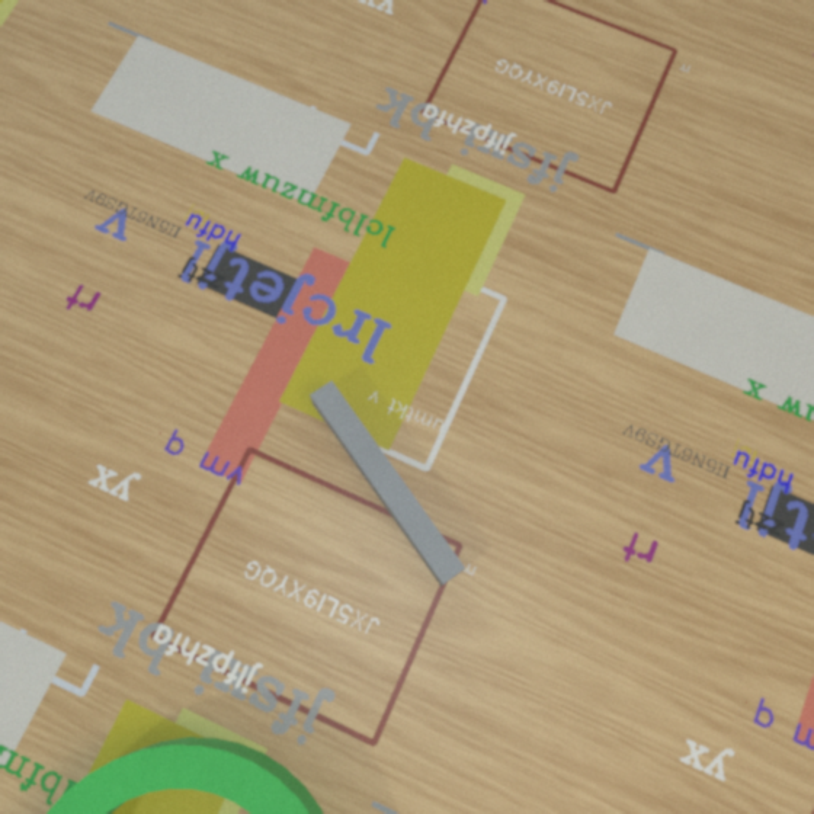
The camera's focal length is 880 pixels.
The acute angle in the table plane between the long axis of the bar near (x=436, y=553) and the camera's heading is 40 degrees.
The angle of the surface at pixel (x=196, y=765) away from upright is 90 degrees.
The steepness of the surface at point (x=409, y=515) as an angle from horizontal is 0 degrees.
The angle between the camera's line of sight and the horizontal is 75 degrees.
